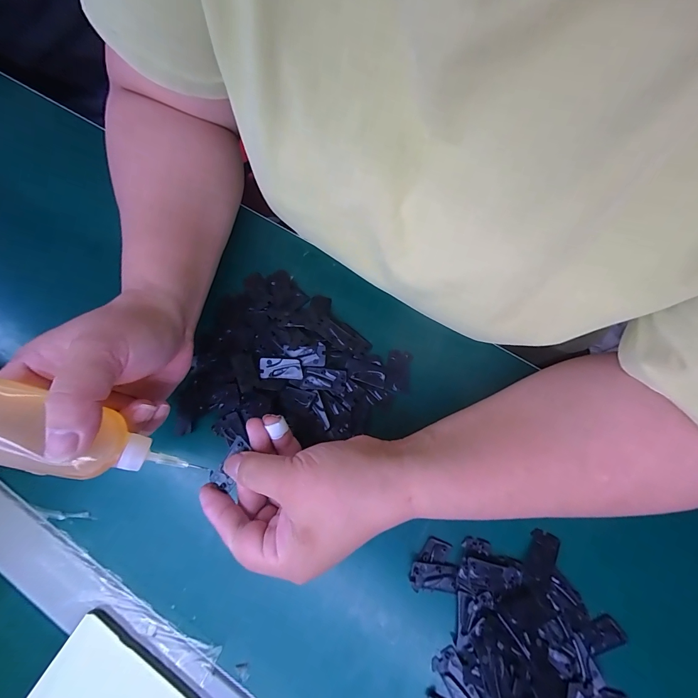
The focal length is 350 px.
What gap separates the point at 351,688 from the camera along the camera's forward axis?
0.235m

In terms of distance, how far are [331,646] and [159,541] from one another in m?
0.143

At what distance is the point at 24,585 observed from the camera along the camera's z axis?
256 millimetres

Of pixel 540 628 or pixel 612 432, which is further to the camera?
pixel 540 628

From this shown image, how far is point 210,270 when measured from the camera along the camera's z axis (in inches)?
11.33

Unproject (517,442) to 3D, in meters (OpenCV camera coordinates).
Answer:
(0.096, 0.054, 0.202)

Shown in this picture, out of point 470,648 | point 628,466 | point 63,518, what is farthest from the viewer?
point 63,518

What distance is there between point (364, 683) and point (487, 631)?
89 millimetres

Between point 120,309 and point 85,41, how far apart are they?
56.5 cm

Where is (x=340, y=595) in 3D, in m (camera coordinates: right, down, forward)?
(-0.006, 0.173, 0.248)

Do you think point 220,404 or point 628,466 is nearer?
point 628,466

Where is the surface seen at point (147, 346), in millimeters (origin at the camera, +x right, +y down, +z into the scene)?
(-120, -1, 211)

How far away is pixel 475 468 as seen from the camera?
0.198 metres

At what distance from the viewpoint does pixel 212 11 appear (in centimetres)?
18.2

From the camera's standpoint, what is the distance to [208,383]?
0.286 metres

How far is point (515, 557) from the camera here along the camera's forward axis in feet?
0.819

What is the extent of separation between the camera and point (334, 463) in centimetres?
19.8

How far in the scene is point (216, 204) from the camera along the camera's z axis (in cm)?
28.8

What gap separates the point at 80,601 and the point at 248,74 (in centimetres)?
36.6

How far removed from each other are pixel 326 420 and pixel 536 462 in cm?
14.3

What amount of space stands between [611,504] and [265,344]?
0.829ft

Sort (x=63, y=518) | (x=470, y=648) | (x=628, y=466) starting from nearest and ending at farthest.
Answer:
(x=628, y=466) < (x=470, y=648) < (x=63, y=518)

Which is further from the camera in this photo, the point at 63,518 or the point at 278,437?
the point at 63,518
